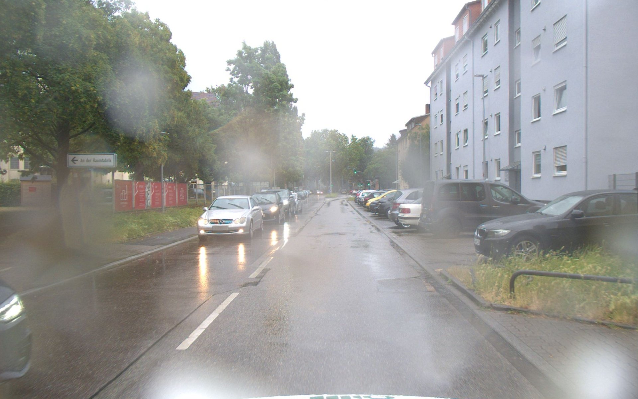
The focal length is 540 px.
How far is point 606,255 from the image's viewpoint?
25.4 ft

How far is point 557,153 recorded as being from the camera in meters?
24.9

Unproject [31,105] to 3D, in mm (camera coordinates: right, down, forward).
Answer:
(-8428, -2481, 15462)

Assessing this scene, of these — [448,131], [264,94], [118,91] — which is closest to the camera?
[118,91]

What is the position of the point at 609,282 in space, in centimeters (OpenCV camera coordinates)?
(357, 103, 670)

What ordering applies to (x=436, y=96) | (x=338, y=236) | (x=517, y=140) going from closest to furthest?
(x=338, y=236)
(x=517, y=140)
(x=436, y=96)

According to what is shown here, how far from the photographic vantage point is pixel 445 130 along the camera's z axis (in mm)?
50341

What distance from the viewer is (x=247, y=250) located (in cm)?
1709

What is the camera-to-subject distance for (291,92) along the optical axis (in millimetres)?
39036

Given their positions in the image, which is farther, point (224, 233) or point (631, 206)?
point (224, 233)

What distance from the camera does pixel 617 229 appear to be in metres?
10.1

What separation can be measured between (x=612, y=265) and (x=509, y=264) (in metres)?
1.42

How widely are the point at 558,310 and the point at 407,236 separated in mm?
9826

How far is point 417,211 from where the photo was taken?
19309 millimetres

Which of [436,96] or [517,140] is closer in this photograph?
[517,140]

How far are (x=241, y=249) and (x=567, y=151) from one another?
15475 mm

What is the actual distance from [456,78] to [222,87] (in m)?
19.9

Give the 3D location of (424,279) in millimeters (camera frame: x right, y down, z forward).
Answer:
(1693, 1338, 9045)

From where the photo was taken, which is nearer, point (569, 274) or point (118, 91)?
point (569, 274)

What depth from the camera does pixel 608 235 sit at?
1020 cm

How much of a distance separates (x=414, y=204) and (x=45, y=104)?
12.3m

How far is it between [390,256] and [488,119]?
2634 cm

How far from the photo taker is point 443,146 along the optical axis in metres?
50.6
